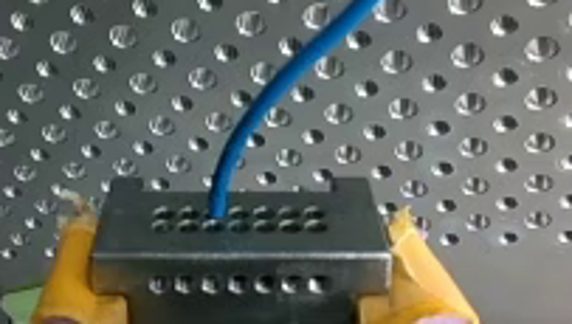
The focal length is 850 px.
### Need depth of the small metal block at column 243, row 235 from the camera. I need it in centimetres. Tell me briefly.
I'd say 12.0 cm.

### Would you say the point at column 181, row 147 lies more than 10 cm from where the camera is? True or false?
True

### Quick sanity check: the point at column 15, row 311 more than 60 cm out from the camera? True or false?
False

